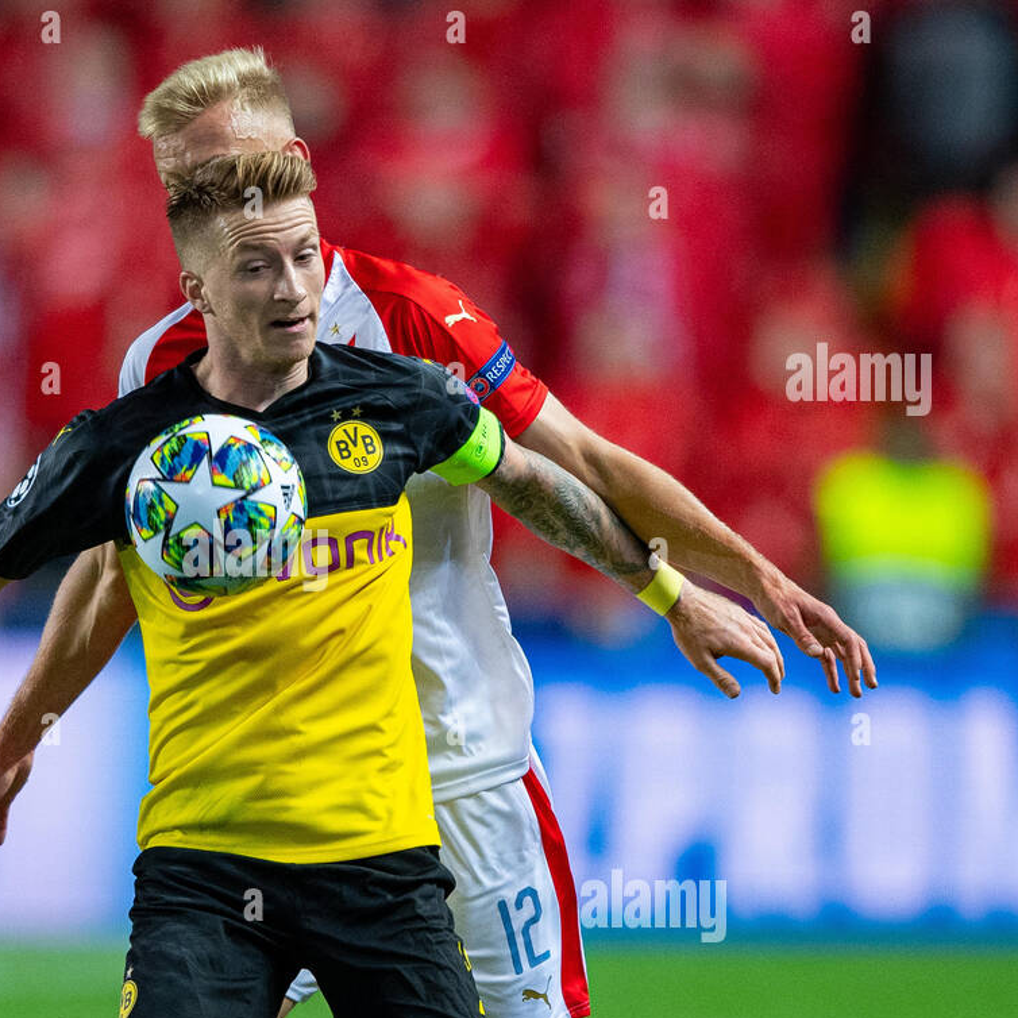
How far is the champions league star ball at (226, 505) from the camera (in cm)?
657.8
